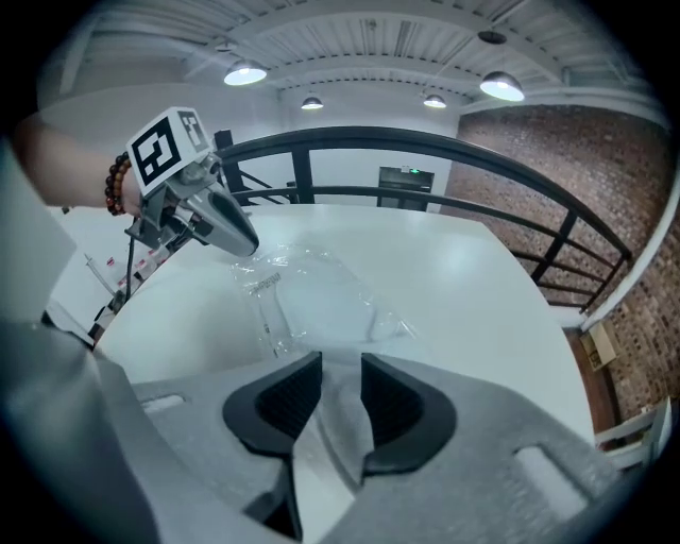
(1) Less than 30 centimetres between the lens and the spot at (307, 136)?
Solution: no
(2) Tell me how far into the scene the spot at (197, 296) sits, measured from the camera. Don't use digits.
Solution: twenty centimetres
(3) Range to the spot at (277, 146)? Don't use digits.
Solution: forty-six centimetres
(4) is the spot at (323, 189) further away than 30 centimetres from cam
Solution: yes
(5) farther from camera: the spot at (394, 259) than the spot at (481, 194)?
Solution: no
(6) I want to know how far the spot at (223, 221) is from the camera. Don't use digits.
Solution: sixteen centimetres
